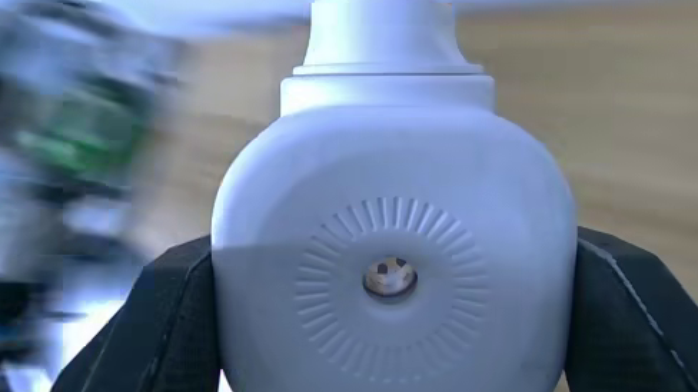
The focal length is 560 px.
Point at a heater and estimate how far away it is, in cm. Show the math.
Location: (395, 273)
Endpoints: (225, 176), (562, 176)
Span in pixels = 562 - 225 = 337 px
Real span ≈ 5.1 cm
Distance = focal length · real span / span in pixels = 560 · 5.1 / 337 = 8.5 cm
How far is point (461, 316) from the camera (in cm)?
8.5
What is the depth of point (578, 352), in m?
0.087
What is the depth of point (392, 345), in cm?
8.7
